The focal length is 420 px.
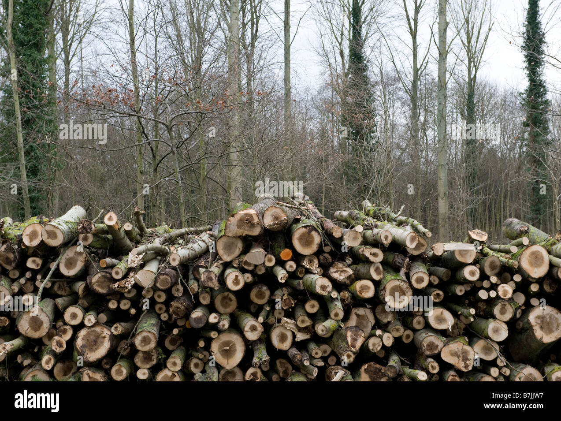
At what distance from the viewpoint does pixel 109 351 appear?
430 cm

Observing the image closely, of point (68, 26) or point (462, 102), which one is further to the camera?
point (462, 102)

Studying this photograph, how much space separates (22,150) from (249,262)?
11.2 m

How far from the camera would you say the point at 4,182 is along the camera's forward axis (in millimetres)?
11978

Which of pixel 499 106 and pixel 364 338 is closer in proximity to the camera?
pixel 364 338

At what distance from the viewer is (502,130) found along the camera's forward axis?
1026 inches

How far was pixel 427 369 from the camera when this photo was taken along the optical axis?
175 inches

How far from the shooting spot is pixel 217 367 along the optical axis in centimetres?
456

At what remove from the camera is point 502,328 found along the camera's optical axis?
14.6ft

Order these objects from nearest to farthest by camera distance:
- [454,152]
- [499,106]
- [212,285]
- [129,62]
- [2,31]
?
1. [212,285]
2. [129,62]
3. [2,31]
4. [454,152]
5. [499,106]

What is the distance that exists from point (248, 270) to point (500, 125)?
86.9 ft

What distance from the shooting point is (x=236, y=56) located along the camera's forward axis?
10441 mm

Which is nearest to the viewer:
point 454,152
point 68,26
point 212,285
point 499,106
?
point 212,285

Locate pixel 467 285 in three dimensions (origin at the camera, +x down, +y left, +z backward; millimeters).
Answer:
(840, -2107, -4703)

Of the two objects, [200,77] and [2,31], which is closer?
[200,77]

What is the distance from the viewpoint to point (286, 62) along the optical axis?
15806mm

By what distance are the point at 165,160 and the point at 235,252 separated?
1015cm

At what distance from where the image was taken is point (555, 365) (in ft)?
14.9

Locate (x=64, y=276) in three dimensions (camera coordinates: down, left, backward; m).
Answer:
(0.76, 2.52, -4.83)

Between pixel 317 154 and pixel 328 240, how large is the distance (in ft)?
32.0

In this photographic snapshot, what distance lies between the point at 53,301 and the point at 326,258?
3.12 meters

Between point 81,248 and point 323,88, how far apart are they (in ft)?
61.7

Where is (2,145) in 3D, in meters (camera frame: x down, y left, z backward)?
(-2.32, 9.90, -14.78)
